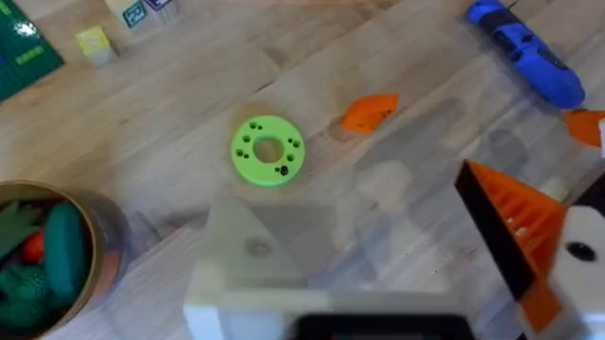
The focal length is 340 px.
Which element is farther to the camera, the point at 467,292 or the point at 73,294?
the point at 467,292

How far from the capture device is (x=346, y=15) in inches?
20.04

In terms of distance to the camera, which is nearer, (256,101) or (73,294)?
(73,294)

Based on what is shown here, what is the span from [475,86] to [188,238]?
0.45 metres

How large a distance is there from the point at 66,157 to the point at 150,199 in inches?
4.26

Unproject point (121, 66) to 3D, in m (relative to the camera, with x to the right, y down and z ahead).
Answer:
(-0.226, -0.136, 0.437)

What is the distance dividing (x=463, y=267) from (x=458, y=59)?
0.30m

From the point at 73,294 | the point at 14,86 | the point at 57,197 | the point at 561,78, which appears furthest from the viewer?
the point at 561,78

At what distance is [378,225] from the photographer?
0.43m

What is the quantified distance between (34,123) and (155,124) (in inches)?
5.29

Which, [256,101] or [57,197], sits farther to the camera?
[256,101]

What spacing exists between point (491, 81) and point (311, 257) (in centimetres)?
37.8

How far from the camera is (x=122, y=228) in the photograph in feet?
1.26

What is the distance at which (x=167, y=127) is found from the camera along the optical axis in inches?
16.64

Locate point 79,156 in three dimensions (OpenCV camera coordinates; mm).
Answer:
(-254, -20, 398)

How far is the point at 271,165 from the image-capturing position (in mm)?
415

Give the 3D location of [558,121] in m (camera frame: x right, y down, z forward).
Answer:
(0.388, -0.078, 0.517)

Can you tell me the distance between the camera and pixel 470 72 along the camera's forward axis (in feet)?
1.69

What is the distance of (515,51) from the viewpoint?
0.50 m

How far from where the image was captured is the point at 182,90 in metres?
0.44

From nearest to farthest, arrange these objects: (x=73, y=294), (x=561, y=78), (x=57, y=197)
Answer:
(x=73, y=294), (x=57, y=197), (x=561, y=78)

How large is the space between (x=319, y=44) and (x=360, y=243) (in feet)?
0.92

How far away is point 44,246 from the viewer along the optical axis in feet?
0.94
